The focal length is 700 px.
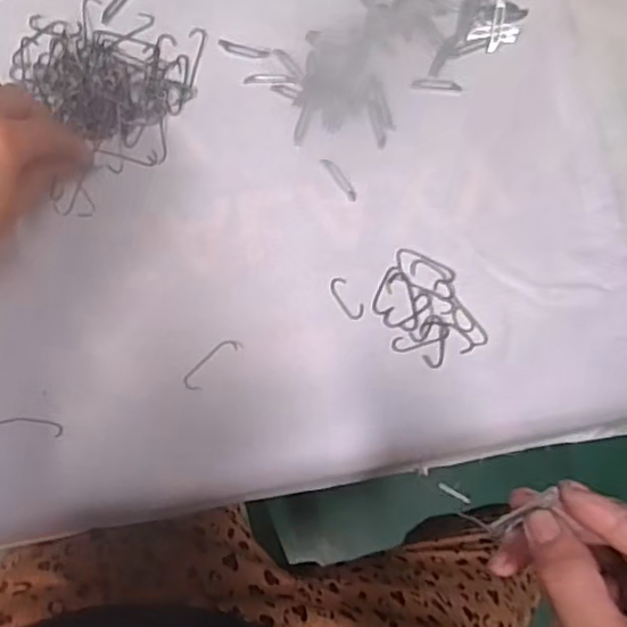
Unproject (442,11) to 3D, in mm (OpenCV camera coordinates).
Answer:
(82, -198, 495)

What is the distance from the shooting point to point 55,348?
0.414 m

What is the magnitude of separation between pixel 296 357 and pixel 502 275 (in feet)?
0.474

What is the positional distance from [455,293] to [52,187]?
10.51 inches

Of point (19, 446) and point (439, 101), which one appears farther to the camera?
point (439, 101)

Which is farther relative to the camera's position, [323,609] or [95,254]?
[323,609]

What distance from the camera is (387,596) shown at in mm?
551

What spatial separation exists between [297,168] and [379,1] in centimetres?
12.9

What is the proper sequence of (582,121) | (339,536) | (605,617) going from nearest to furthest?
(605,617) → (582,121) → (339,536)

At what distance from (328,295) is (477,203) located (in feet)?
0.377

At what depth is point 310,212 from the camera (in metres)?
0.459

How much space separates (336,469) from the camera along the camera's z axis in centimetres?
44.1

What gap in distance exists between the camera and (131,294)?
0.426 meters

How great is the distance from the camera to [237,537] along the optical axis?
551 mm

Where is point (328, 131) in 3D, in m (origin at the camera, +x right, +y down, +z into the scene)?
(0.007, -0.117, 0.470)

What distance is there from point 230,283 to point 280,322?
0.040 metres

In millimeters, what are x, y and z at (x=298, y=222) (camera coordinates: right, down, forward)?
(-11, -58, 457)

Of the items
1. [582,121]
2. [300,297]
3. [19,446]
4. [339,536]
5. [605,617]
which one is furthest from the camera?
[339,536]

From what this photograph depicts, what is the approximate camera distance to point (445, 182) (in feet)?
1.562

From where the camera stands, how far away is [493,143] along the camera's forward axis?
0.487 metres

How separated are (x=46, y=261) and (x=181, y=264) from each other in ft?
0.280

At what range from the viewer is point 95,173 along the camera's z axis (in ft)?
1.434
